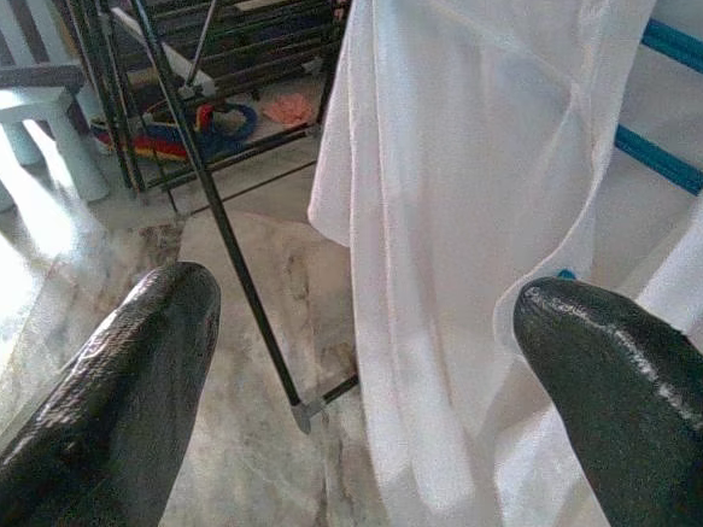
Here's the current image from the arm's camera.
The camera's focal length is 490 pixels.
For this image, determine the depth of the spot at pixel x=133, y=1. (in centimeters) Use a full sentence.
In this image, the depth of the spot at pixel x=133, y=1 is roughly 54.4 centimeters.
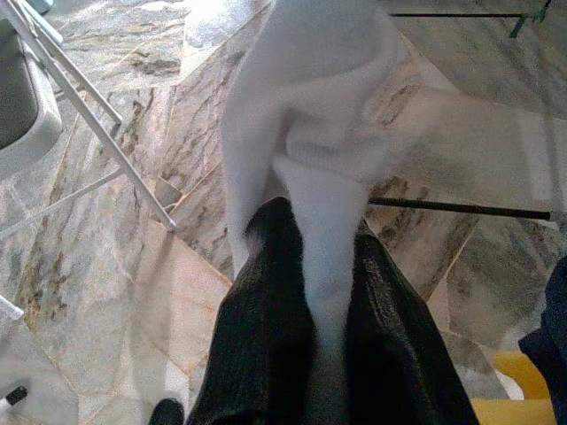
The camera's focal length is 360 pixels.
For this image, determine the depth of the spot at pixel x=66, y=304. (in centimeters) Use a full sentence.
In this image, the depth of the spot at pixel x=66, y=304 is roughly 83.1 centimeters.
